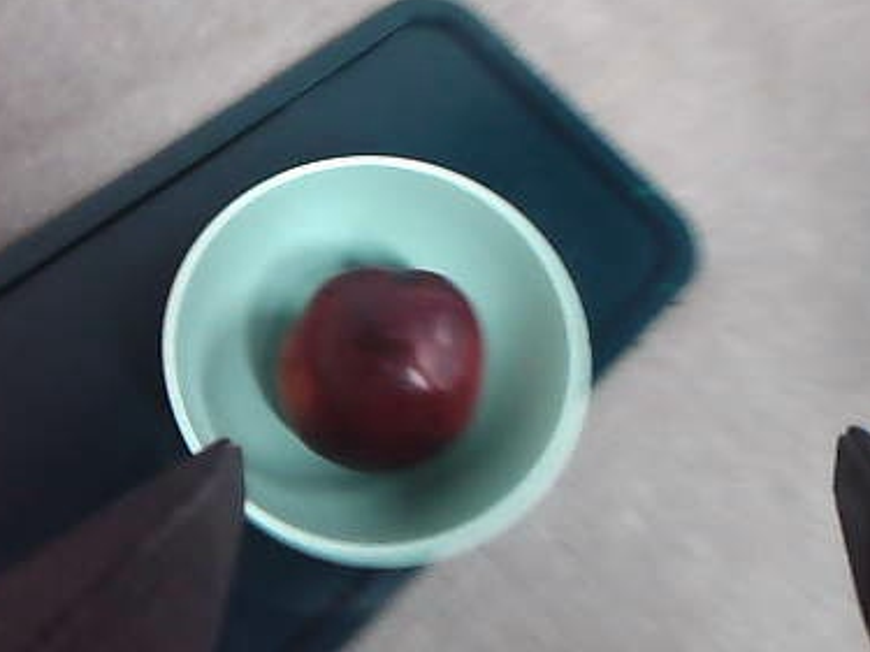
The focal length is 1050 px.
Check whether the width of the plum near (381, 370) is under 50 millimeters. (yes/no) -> no
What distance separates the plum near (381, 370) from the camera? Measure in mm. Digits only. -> 304
